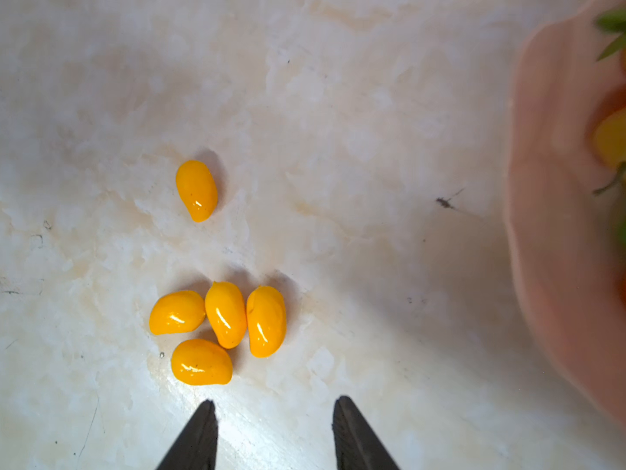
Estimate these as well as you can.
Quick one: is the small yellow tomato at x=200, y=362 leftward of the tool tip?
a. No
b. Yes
b
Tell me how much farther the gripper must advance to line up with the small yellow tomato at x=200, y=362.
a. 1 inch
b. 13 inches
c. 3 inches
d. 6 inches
c
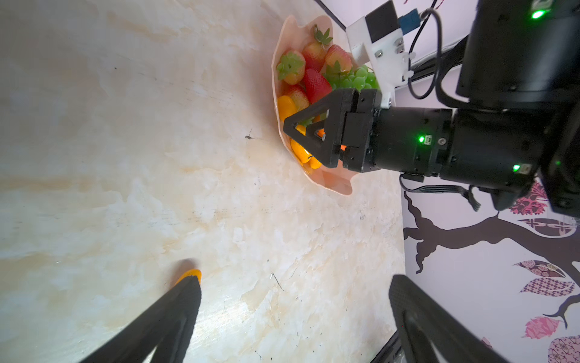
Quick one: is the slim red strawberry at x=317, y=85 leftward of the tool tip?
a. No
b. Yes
a
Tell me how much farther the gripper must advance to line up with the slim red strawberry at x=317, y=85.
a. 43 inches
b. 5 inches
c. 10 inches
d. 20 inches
c
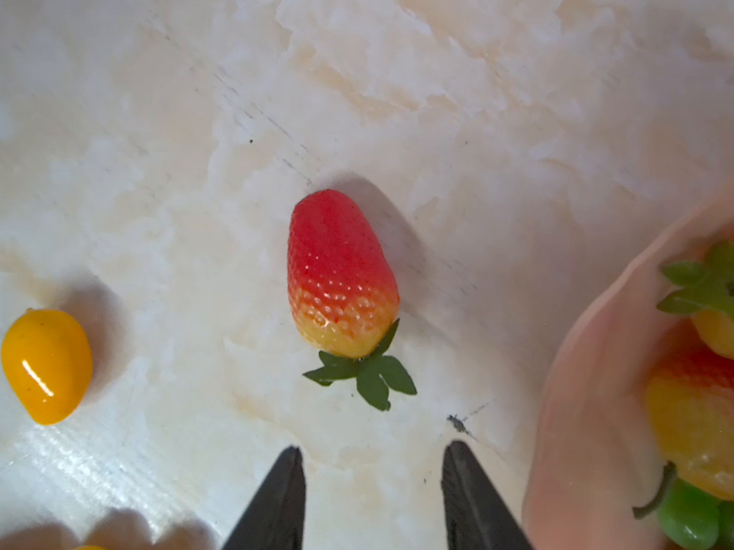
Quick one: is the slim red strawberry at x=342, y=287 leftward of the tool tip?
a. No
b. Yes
b
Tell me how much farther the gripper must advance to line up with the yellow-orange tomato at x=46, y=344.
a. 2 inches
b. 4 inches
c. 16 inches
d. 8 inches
a
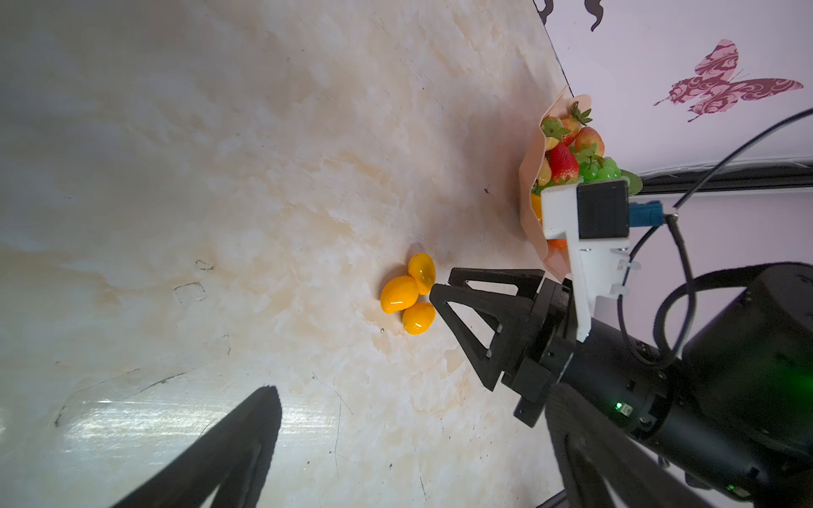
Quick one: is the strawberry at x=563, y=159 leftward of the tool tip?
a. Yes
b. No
b
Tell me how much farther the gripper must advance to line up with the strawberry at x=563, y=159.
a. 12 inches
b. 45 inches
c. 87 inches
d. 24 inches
a
